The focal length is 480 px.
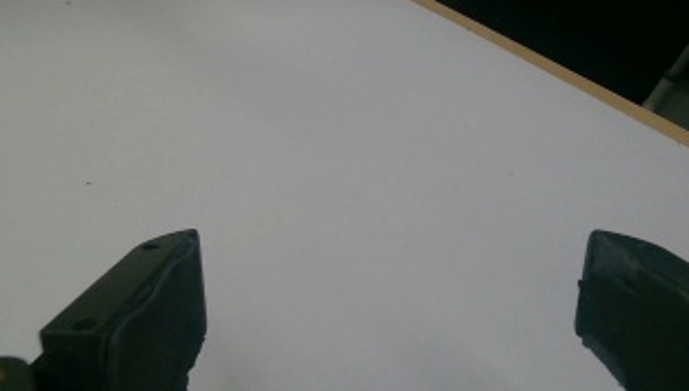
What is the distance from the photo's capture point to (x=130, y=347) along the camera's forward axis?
0.064 m

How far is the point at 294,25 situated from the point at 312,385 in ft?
0.946

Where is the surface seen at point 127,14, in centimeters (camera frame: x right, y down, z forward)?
(-14.0, -11.7, 32.1)

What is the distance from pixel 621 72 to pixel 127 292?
1732 millimetres

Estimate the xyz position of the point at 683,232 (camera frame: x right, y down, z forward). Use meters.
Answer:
(0.189, 0.020, 0.265)

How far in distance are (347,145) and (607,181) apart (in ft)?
0.529

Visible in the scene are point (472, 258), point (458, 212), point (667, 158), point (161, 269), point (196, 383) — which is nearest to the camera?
point (161, 269)

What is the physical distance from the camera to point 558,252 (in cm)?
22.7

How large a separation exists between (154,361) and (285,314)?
0.325ft

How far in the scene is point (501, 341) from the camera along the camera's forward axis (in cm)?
17.8

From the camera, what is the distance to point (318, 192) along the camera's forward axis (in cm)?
22.3

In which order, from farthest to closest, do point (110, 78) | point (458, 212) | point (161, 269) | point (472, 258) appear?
point (110, 78)
point (458, 212)
point (472, 258)
point (161, 269)

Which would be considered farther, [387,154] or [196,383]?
[387,154]

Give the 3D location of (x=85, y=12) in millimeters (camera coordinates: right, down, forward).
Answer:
(-163, -115, 311)

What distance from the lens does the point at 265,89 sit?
285mm

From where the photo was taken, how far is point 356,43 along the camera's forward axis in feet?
1.212

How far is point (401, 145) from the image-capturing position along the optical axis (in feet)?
0.887

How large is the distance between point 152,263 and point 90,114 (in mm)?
184

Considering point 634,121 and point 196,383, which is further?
point 634,121

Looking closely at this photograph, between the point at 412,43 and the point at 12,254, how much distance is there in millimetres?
319

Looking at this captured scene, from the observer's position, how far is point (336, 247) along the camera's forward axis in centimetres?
19.8

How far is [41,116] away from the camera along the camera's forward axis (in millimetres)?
222

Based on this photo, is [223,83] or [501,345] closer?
[501,345]
